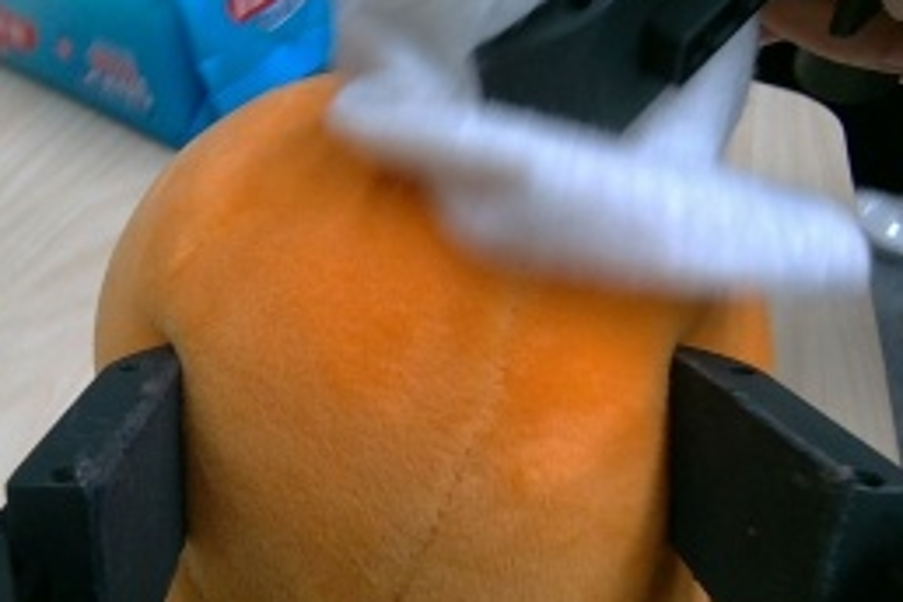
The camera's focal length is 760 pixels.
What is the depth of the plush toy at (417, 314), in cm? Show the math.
True size ≈ 7.3 cm
Endpoints: (185, 147), (665, 493)
Size in the image = √((665 - 185)² + (493 - 147)²) = 592 px
Distance from the camera = focal length × true size / size in the image = 760 × 7.3 / 592 = 9.4 cm
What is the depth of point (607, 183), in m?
0.087
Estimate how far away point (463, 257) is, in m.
0.095
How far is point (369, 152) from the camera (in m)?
0.094
